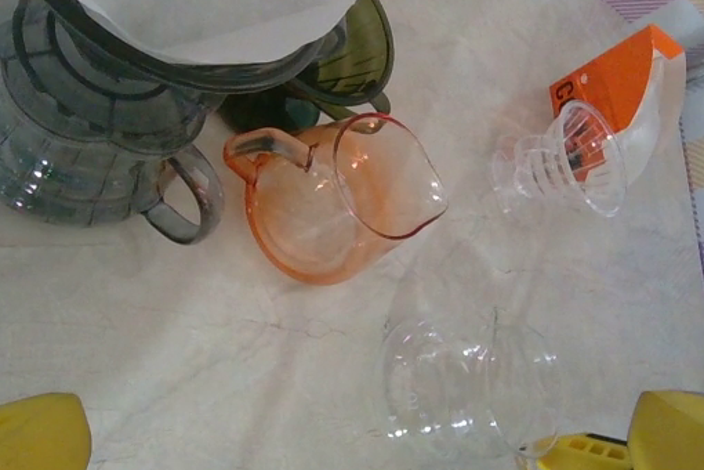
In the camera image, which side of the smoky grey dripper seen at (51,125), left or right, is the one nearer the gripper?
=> Right.
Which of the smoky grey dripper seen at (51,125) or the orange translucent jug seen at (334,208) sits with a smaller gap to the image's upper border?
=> The smoky grey dripper.
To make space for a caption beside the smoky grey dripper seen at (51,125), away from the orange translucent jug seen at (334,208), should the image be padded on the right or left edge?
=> Left.
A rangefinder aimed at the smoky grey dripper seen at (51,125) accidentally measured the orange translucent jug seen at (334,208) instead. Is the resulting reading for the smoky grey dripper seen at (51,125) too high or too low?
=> Too high.
